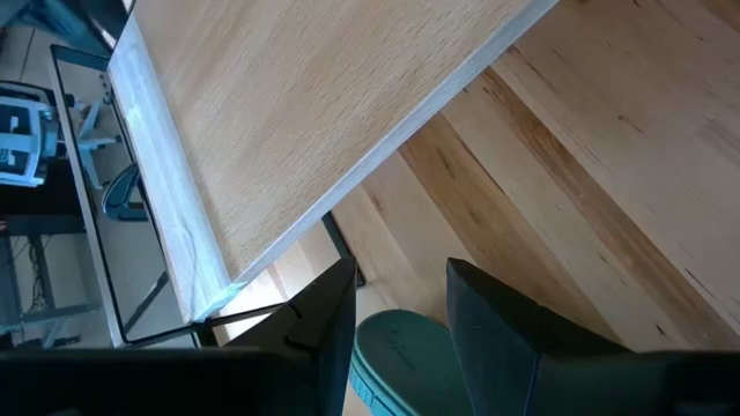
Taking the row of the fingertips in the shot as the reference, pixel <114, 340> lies below it.
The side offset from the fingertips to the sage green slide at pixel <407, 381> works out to 1.0cm right.
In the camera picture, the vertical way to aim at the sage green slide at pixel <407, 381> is down.
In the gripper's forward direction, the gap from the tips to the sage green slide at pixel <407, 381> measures 7.2cm.
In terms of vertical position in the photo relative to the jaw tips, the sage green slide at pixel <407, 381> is further down.
